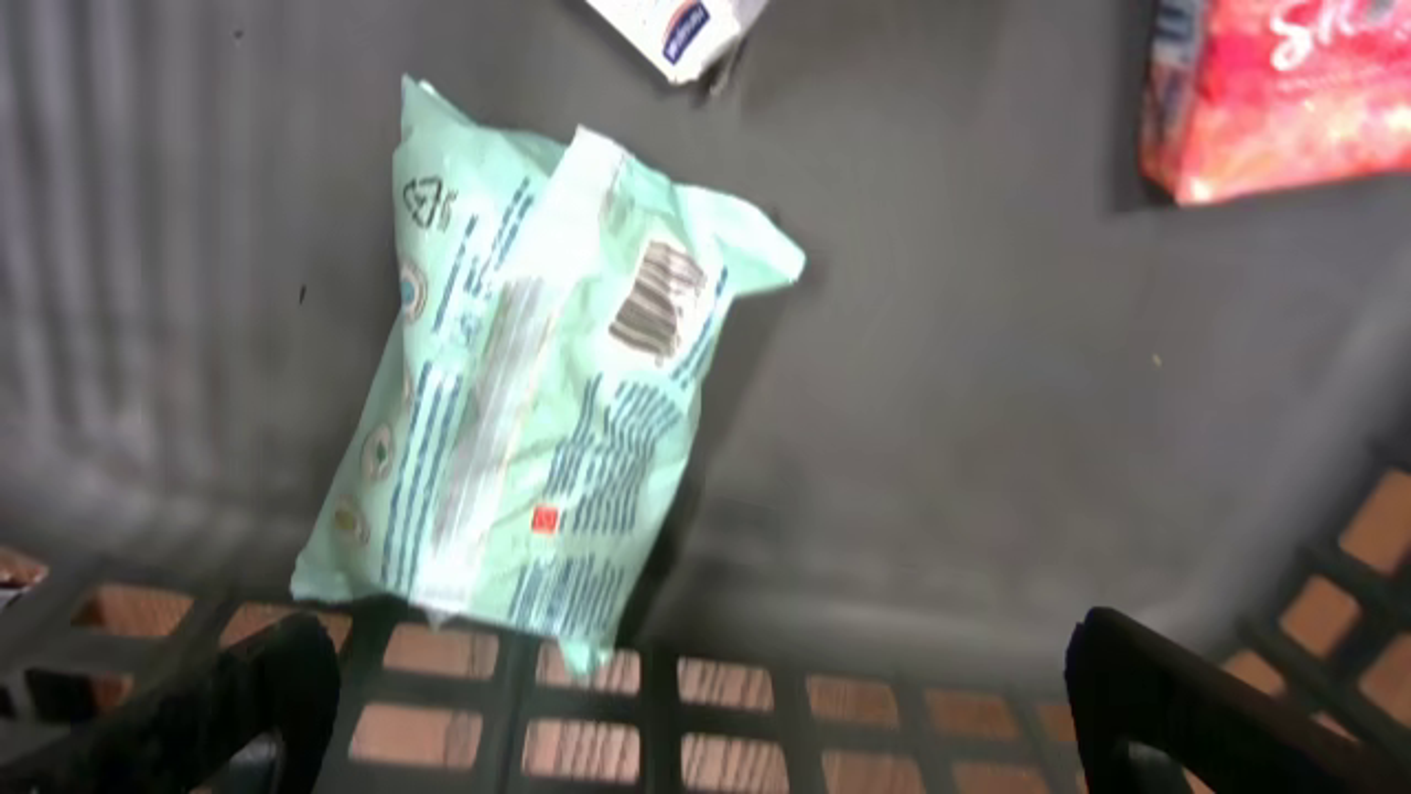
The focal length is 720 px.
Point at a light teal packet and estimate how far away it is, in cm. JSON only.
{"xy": [580, 263], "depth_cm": 13.2}
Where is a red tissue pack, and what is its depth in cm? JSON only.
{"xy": [1275, 111], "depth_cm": 14.5}
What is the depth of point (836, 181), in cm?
16.0
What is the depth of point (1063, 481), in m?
0.198
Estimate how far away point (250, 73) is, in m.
0.142
